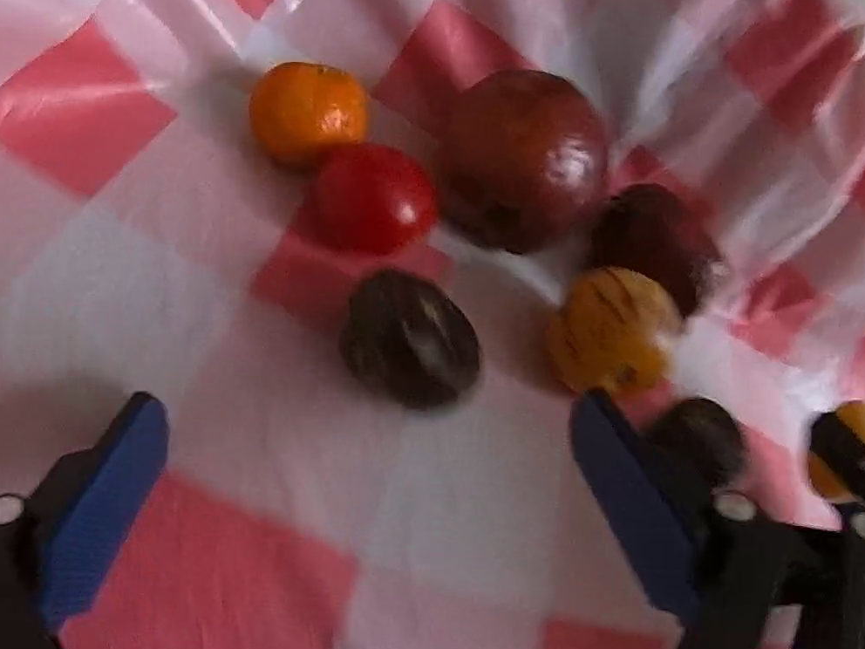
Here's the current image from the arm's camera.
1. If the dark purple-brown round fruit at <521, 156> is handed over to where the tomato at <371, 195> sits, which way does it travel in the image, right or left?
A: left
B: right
A
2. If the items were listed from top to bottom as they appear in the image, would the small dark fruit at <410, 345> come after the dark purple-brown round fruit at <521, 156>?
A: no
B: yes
B
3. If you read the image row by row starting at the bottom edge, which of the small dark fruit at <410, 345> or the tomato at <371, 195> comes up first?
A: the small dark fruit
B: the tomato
A
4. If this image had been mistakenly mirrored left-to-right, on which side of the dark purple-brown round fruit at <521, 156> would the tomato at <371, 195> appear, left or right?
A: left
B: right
B
